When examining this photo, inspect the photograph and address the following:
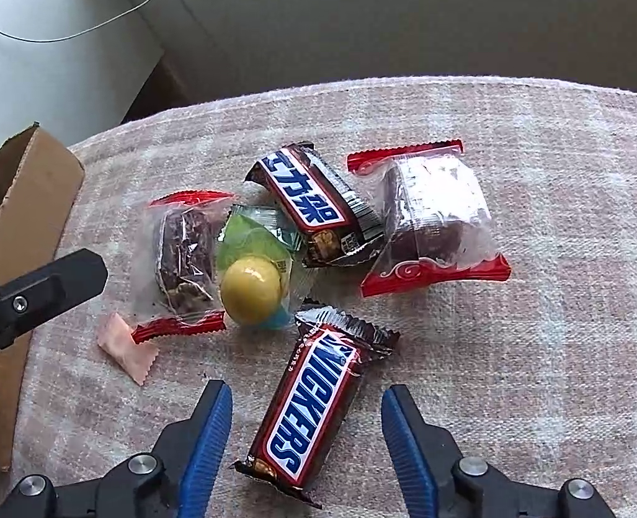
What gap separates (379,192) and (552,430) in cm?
12.5

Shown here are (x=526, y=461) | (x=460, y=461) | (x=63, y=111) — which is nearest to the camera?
(x=460, y=461)

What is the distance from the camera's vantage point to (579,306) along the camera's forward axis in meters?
0.13

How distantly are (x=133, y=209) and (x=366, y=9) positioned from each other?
0.48 meters

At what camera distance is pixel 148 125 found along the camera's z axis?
0.27 metres

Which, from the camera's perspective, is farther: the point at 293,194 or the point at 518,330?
the point at 293,194

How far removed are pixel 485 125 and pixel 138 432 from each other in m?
0.24

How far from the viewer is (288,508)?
0.414 ft

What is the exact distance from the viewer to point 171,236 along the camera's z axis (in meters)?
0.17

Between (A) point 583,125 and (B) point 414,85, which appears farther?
(B) point 414,85

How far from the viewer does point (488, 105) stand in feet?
0.62

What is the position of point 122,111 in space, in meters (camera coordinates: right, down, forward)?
(-0.324, -0.257, 0.550)

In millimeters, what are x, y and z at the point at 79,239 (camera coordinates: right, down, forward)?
(-174, -18, 240)

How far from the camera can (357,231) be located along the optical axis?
0.16m

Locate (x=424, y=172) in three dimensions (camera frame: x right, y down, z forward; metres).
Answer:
(0.041, -0.034, 0.142)

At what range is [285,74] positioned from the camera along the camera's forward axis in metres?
0.63

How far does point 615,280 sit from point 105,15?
719mm

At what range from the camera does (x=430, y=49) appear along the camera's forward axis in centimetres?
53.9

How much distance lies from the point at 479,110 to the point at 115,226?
0.23m

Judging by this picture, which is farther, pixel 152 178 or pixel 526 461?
pixel 152 178

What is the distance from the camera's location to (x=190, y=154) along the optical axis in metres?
0.24

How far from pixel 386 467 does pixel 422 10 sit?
0.59 meters

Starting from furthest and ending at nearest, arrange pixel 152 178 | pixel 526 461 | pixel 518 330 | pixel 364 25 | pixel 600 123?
pixel 364 25 > pixel 152 178 > pixel 600 123 > pixel 518 330 > pixel 526 461
